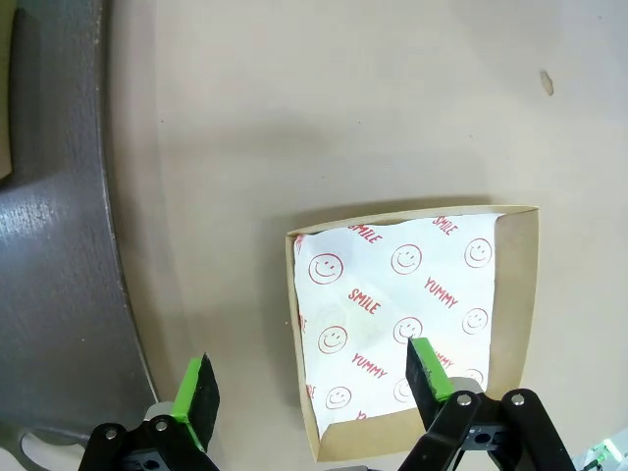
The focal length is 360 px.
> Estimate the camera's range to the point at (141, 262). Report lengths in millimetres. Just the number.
186
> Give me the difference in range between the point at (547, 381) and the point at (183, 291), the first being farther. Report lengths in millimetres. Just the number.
33
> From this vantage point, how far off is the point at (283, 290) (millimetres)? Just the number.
194
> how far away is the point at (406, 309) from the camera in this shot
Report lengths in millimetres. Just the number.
201
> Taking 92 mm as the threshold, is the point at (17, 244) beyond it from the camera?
Yes
